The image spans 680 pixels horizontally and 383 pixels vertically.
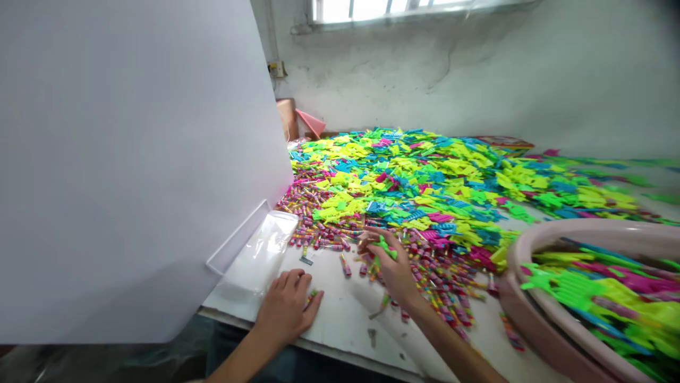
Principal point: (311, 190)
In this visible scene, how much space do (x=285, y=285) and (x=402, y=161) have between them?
726 mm

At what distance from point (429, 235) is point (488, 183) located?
45.3 centimetres

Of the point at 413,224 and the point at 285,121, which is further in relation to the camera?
the point at 285,121

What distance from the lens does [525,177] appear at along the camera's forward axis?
0.595 metres

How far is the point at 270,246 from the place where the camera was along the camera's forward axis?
41.1cm

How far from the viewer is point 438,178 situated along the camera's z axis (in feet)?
2.141

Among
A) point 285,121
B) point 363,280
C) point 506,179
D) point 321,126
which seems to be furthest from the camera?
point 321,126

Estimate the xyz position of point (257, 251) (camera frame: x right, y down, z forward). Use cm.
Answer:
(-12.7, 19.3, 39.6)

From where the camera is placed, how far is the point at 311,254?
42.0 cm

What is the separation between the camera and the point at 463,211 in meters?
0.510

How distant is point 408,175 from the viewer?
27.20 inches

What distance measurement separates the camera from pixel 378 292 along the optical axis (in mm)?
337

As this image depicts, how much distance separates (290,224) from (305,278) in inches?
7.48

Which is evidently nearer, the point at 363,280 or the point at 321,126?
the point at 363,280

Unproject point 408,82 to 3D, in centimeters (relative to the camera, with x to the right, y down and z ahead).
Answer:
(49.1, -72.9, 85.1)

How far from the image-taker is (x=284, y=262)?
1.298ft

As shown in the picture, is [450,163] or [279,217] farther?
[450,163]

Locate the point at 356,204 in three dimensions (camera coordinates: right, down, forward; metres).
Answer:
(0.139, 0.060, 0.524)

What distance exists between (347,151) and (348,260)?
0.658 m

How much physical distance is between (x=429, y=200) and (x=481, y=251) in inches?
8.53

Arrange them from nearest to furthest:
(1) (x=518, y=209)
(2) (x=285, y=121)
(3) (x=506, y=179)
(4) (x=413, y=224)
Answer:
(4) (x=413, y=224)
(1) (x=518, y=209)
(3) (x=506, y=179)
(2) (x=285, y=121)

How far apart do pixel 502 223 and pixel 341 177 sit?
531mm

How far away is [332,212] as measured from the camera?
1.619 feet
